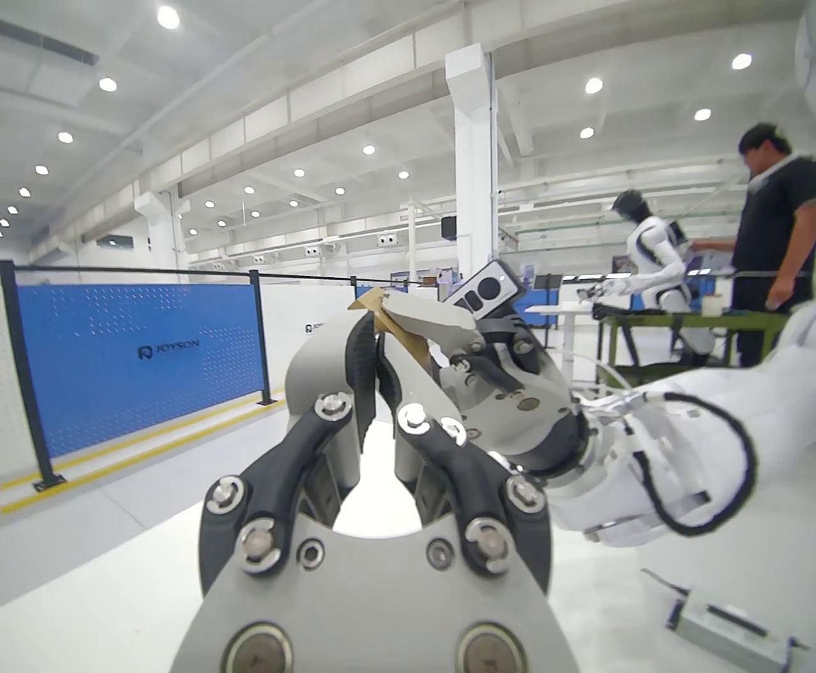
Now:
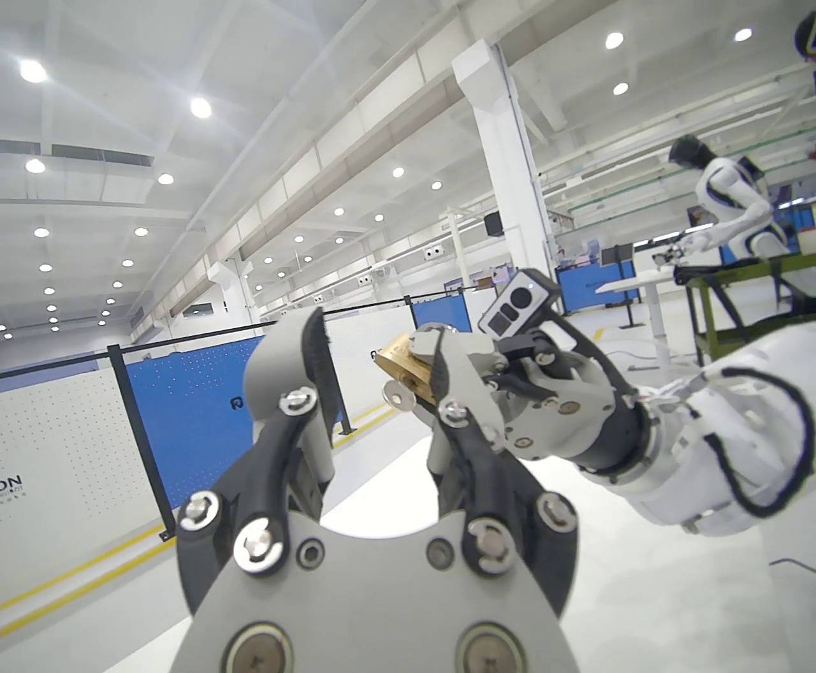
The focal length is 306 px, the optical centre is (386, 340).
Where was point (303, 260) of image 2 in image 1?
[250, 215]
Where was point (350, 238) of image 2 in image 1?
[305, 203]
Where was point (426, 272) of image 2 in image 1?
[375, 258]
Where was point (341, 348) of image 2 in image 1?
[275, 317]
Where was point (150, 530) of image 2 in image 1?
[20, 478]
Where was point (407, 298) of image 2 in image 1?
[352, 279]
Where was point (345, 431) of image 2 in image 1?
[265, 401]
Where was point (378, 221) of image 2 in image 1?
[338, 194]
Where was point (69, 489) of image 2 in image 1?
out of view
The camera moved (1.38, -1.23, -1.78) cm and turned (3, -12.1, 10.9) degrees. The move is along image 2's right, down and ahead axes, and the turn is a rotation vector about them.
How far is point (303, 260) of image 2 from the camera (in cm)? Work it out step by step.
Same point in image 1: (250, 215)
Lens distortion: small
With the camera's turn undone = (250, 215) rotated by (-3, 12.1, -10.9) degrees = (306, 261)
Disparity in x = 306 - 303 = 3 px, too small to triangulate
Depth ≈ 836.4 cm
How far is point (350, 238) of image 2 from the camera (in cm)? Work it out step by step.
Same point in image 1: (305, 203)
Lens distortion: small
With the camera's turn undone = (305, 203) rotated by (-3, 12.1, -10.9) degrees = (351, 237)
Disparity in x = 351 - 350 = 1 px, too small to triangulate
Depth ≈ 814.1 cm
